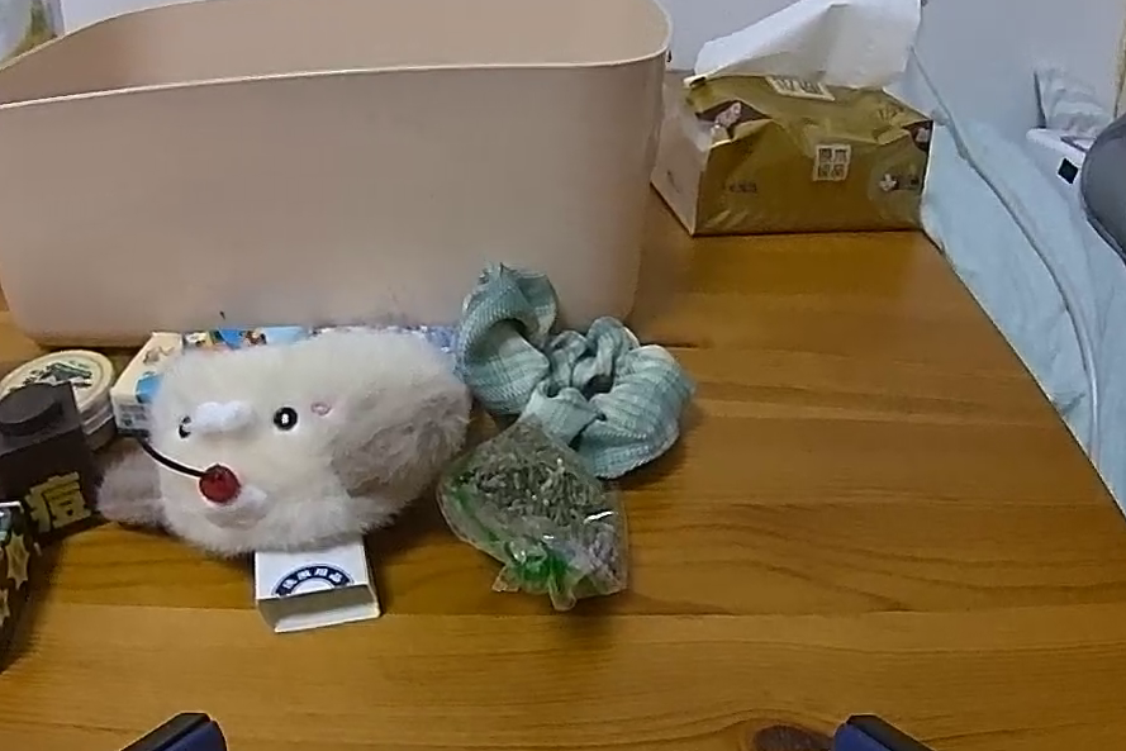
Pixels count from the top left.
Not the length, the width: how wide is the cream fluffy plush? about 5.9 centimeters
Which is farther from the spot the photo was taken from, the beige bin or the green packet? the beige bin
Estimate depth: the white card box. about 25.1 centimeters
Which of the two, the teal scrunchie or the cream fluffy plush, is further from the camera? the teal scrunchie
